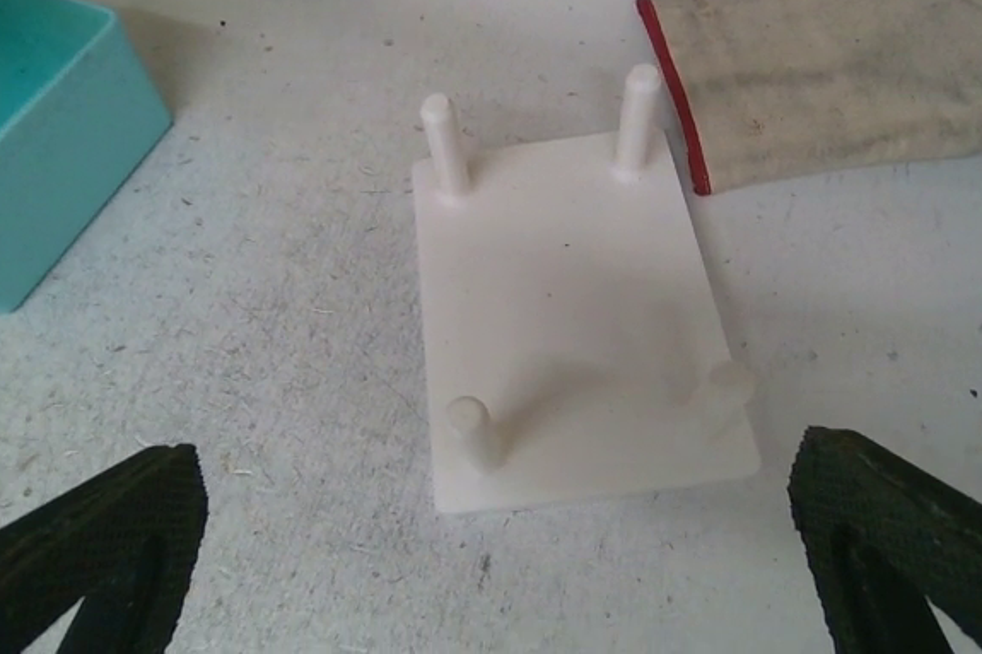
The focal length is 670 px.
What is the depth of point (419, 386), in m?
0.278
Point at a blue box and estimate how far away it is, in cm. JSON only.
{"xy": [52, 108], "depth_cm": 28.3}
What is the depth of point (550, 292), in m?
0.276
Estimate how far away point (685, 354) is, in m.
0.259
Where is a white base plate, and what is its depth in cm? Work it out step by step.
Pixel: (572, 316)
Opposite edges: (426, 338), (712, 301)
Apparent size = sqrt((712 - 426)**2 + (338 - 301)**2) = 288 px
Actual size ~ 11.7 cm
Distance = focal length * actual size / apparent size = 670 * 11.7 / 288 = 27.2 cm
